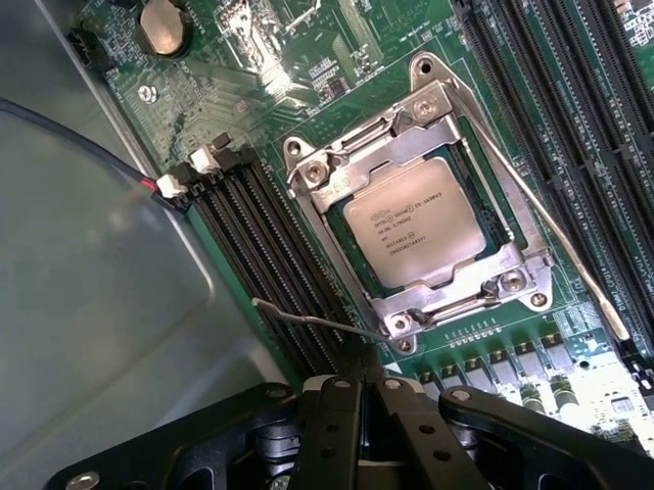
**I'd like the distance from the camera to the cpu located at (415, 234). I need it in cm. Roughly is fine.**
I'd estimate 15cm.

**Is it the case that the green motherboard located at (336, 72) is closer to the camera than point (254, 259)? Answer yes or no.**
Yes

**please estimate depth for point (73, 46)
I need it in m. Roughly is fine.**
0.17m, roughly.

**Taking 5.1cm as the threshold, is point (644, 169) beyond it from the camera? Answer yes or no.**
Yes

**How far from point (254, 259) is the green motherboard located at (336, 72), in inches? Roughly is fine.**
~3in

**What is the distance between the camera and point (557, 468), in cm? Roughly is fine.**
That's 8cm.

